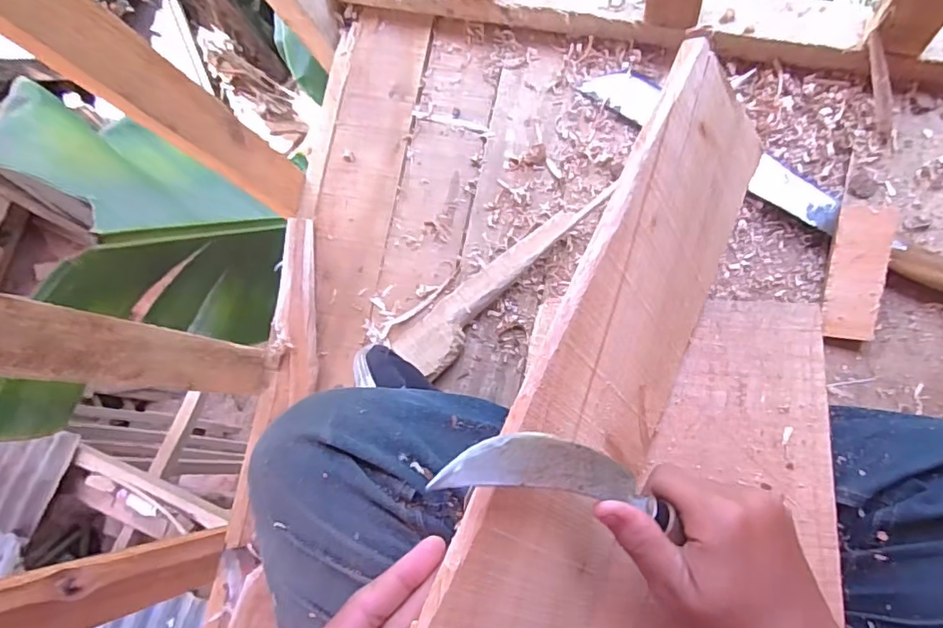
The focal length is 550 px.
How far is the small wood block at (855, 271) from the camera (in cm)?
49.9
